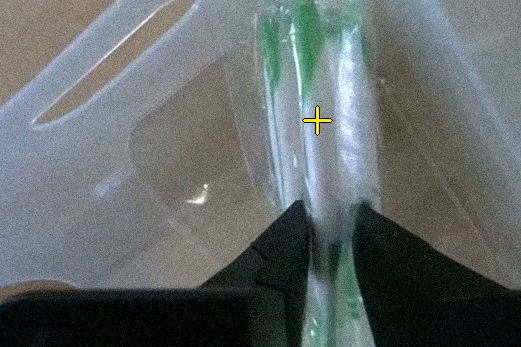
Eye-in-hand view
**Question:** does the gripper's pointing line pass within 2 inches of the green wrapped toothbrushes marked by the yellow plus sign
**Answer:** Yes.

